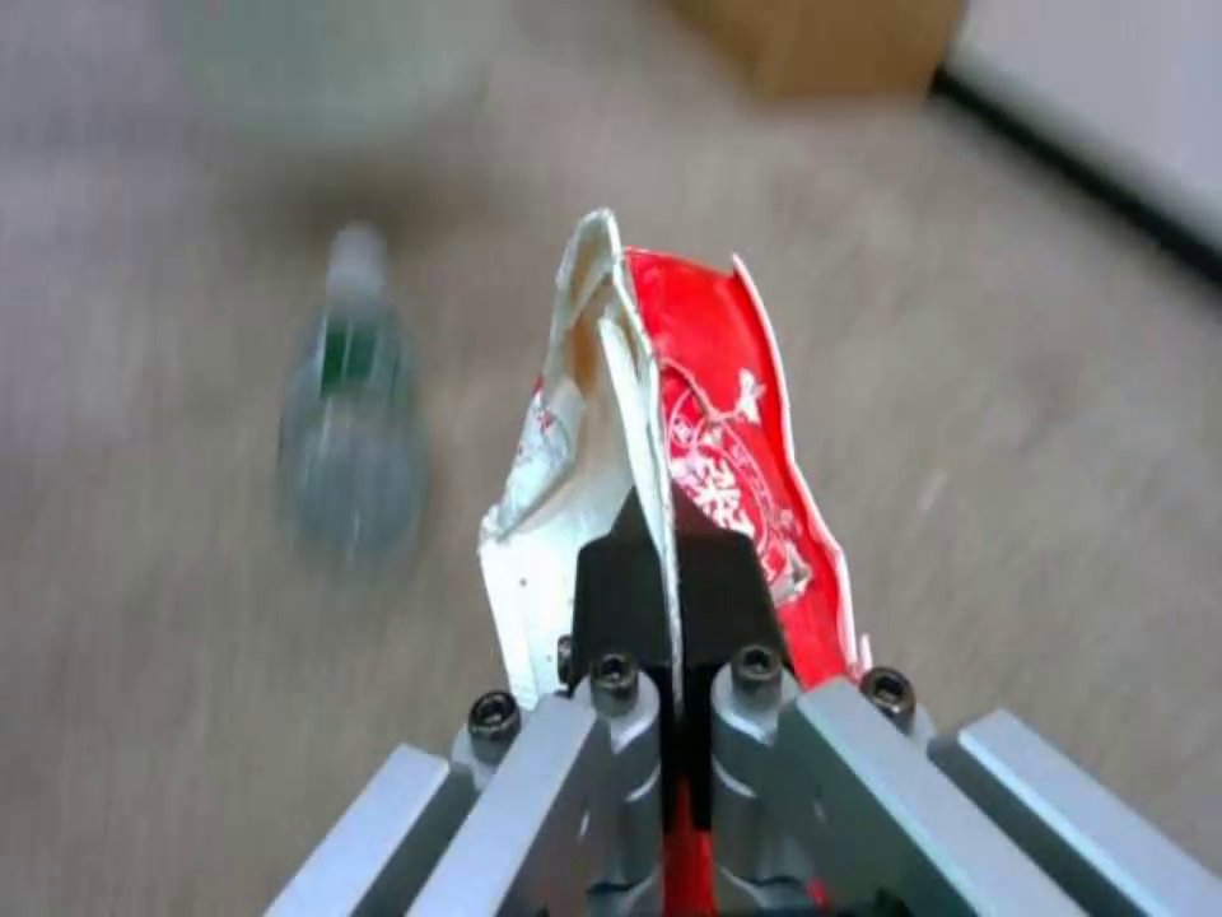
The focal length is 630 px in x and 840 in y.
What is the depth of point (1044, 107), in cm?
75.0
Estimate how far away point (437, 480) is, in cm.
31.2
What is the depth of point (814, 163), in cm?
61.5
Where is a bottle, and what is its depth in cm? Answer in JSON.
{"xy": [349, 445], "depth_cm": 25.8}
